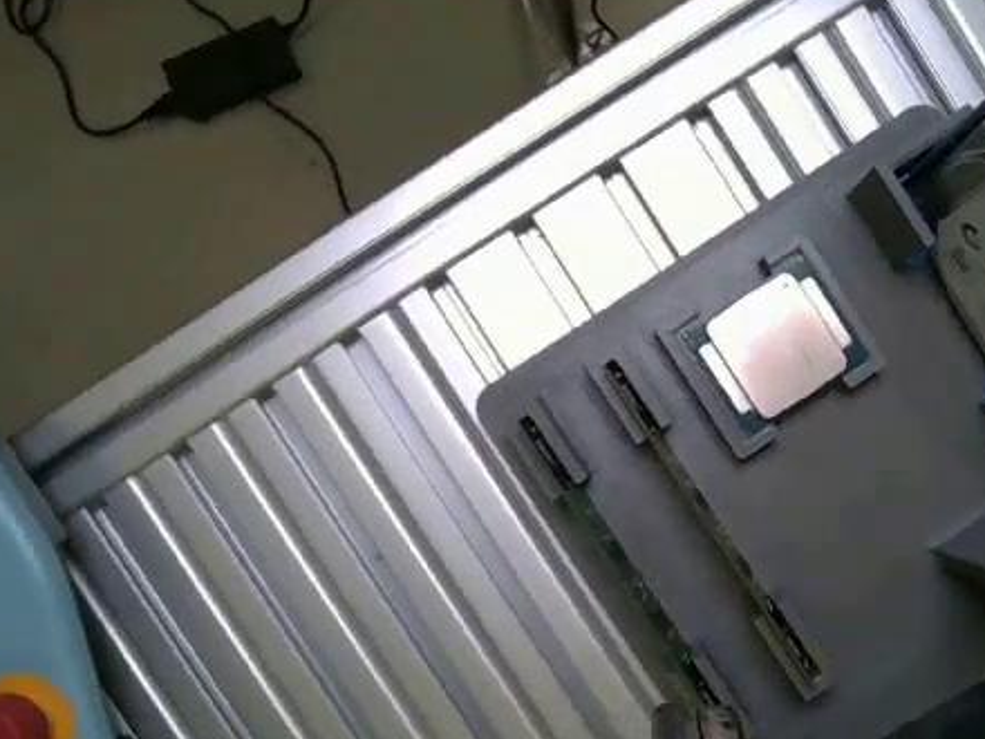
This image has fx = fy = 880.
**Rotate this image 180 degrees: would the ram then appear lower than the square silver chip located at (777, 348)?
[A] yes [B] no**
B

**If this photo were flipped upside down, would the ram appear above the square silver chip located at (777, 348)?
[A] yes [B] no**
A

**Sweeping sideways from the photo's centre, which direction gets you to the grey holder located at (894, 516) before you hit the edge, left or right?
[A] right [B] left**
A

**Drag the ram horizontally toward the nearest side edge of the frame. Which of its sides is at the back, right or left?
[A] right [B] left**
B

